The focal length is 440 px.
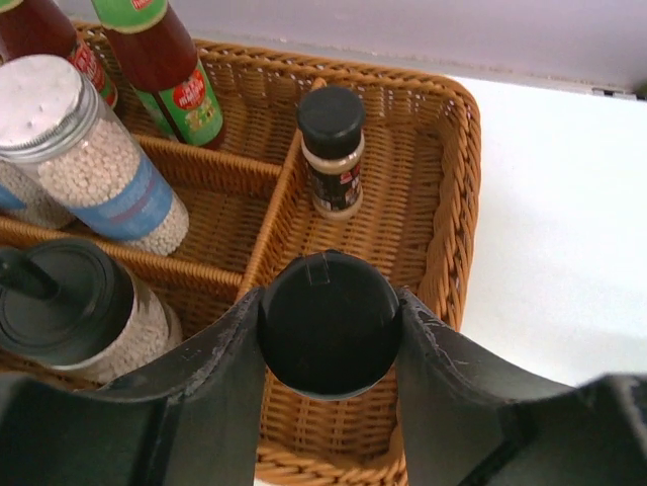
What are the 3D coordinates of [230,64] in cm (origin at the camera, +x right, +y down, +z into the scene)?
(-7.6, -14.6, 35.8)

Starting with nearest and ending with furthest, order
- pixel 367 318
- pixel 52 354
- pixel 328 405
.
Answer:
pixel 367 318
pixel 52 354
pixel 328 405

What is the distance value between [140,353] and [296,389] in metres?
0.18

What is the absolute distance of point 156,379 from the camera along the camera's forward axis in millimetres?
73

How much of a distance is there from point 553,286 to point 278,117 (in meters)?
0.27

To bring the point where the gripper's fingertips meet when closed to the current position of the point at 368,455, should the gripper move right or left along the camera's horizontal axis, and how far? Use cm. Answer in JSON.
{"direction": "right", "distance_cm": 2.6}

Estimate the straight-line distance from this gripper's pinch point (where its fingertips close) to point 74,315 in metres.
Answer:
0.14

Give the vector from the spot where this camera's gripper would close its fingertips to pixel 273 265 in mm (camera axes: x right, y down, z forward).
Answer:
(-38, -2, 162)

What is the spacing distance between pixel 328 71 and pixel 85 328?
0.25 metres

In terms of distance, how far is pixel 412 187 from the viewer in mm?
350

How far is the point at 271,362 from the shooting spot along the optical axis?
4.64 inches

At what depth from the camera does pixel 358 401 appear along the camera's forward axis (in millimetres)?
285

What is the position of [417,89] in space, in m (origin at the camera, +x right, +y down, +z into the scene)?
(0.072, -0.117, 0.329)

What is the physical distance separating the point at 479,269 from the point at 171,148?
24.7cm

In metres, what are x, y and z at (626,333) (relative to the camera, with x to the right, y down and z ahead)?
(0.217, 0.065, 0.302)

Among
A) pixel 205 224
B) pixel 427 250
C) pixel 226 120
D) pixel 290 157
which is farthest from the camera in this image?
pixel 226 120

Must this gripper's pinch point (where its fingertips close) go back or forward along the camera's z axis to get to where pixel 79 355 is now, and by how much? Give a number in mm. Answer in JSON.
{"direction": "forward", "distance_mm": 67}

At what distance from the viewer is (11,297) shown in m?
0.21

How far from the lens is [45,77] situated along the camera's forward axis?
0.22 metres

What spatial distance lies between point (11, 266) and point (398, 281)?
0.23 meters

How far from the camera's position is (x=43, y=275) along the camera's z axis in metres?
0.20

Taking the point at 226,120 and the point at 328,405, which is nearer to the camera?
the point at 328,405

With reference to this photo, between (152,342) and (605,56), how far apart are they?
1.595 ft

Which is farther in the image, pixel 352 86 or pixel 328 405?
pixel 352 86

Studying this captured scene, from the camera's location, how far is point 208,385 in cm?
7.2

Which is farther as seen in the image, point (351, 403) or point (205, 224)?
point (205, 224)

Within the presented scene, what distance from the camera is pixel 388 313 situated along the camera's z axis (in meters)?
0.12
